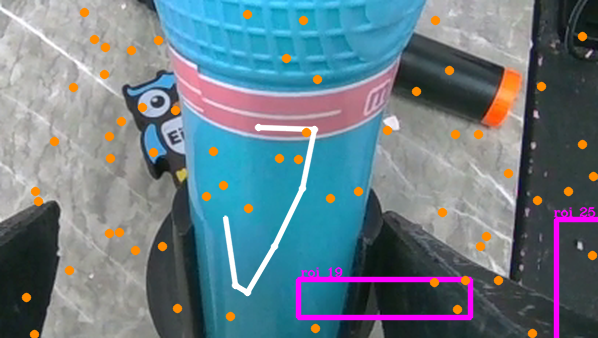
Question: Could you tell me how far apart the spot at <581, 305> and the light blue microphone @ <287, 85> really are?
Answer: 11.4 in.

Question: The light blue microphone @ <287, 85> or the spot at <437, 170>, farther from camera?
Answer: The spot at <437, 170>.

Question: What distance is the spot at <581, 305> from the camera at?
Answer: 12.9 in.

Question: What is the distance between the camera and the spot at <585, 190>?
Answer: 14.0 in.

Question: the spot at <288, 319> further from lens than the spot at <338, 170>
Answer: Yes.

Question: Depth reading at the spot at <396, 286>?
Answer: 5.0 in.

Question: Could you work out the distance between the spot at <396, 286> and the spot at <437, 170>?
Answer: 9.3 in.

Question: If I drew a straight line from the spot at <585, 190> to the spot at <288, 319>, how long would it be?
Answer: 11.0 in.

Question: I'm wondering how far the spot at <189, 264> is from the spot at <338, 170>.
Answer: 1.6 in.

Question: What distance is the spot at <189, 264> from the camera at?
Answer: 4.9 in.

